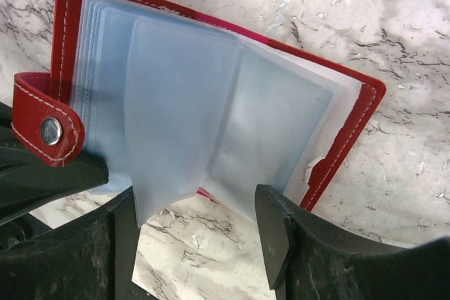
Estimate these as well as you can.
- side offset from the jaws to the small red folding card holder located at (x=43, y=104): 2.0 inches left
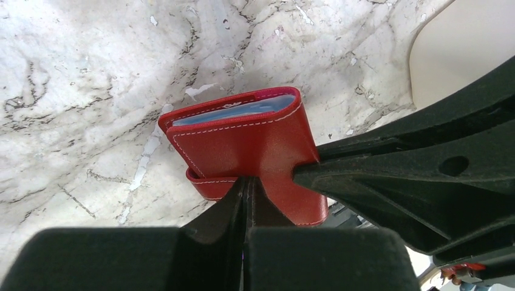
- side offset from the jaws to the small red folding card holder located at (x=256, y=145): 0.2 inches right
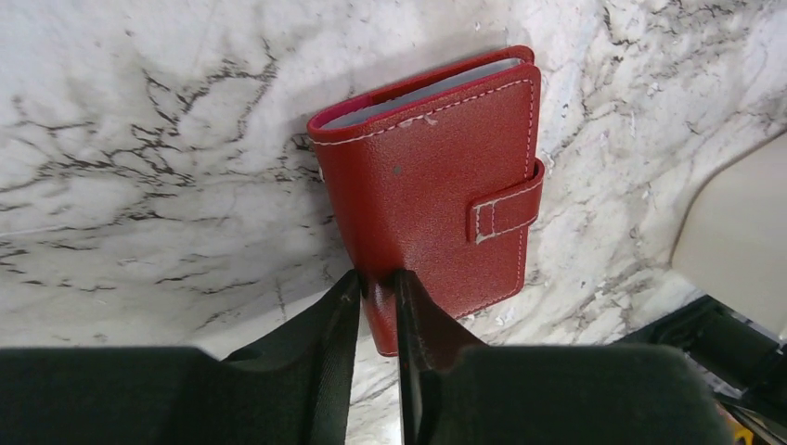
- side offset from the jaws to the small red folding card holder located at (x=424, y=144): 0.6 inches right
